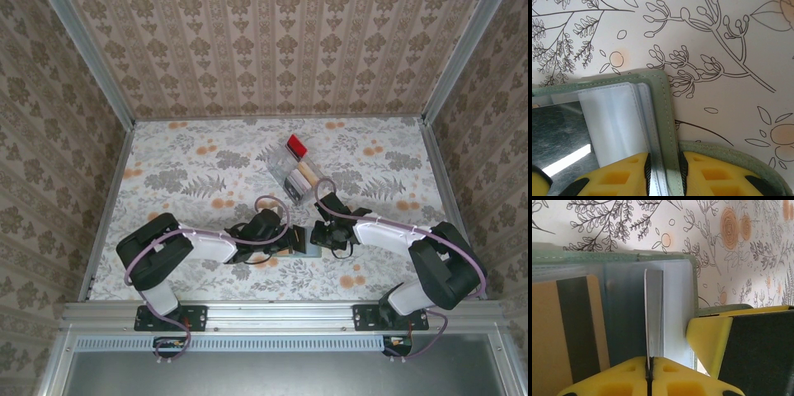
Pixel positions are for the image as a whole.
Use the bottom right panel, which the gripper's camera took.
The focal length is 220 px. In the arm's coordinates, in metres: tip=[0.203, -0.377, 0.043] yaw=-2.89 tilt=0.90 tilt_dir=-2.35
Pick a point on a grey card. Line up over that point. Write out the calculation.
Grey card: pixel (653, 315)
Where the gripper would land: (615, 355)
Error right in the image ~ 0.025 m
Error up in the image ~ 0.017 m
Image right, in the arm's axes = (cos(yaw), sin(yaw)) = (cos(-2.89), sin(-2.89)) = (-0.969, -0.249)
Image up, in the arm's axes = (-sin(yaw), cos(yaw)) = (0.249, -0.969)
Move = error right * image right + error up * image up = 0.025 * (-0.969, -0.249) + 0.017 * (0.249, -0.969) = (-0.020, -0.023) m
Goal = tip + move = (0.203, -0.377) + (-0.020, -0.023) = (0.183, -0.400) m
Length of the move = sqrt((-0.020)**2 + (-0.023)**2) = 0.030 m
Already lined up (within 0.02 m)? 0.030 >= 0.02, so no
